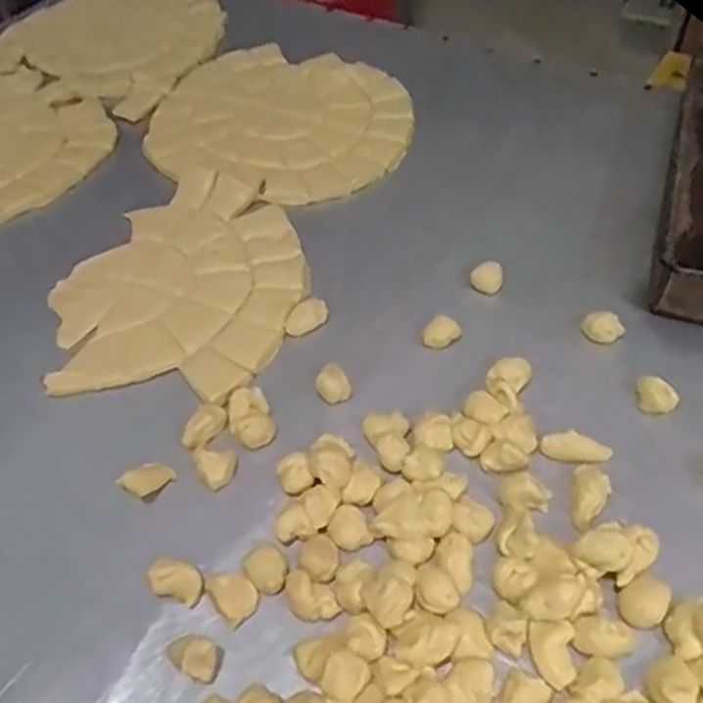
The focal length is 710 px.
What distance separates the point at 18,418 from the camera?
23.77 inches

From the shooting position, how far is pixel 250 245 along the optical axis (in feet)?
2.35

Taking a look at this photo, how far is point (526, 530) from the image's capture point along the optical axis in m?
0.49

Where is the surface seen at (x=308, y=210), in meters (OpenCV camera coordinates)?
(-0.046, -0.151, 0.764)

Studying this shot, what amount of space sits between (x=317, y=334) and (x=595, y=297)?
0.849ft

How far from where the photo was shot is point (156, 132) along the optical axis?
0.86 metres

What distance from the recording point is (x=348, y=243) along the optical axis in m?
0.72

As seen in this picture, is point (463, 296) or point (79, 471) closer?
point (79, 471)

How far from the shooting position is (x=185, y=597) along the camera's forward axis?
48.3 centimetres

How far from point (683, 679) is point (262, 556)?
275 mm

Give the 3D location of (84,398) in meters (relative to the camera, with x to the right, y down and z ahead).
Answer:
(-0.228, 0.040, 0.610)

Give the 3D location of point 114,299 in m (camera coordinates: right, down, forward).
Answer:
(-0.224, -0.049, 0.674)

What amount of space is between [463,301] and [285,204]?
23.0 cm

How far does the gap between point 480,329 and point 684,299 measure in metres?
0.17

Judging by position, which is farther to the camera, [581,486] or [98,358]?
[98,358]

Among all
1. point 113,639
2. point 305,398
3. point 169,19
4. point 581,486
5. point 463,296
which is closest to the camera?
point 113,639

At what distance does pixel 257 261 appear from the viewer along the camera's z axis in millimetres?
704

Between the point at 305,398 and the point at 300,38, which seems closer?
the point at 305,398

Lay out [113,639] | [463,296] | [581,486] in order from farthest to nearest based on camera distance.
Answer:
1. [463,296]
2. [581,486]
3. [113,639]

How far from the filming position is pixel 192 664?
439 mm

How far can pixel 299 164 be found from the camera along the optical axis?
799mm

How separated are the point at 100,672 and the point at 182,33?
2.864 feet

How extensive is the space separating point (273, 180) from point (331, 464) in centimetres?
37.9
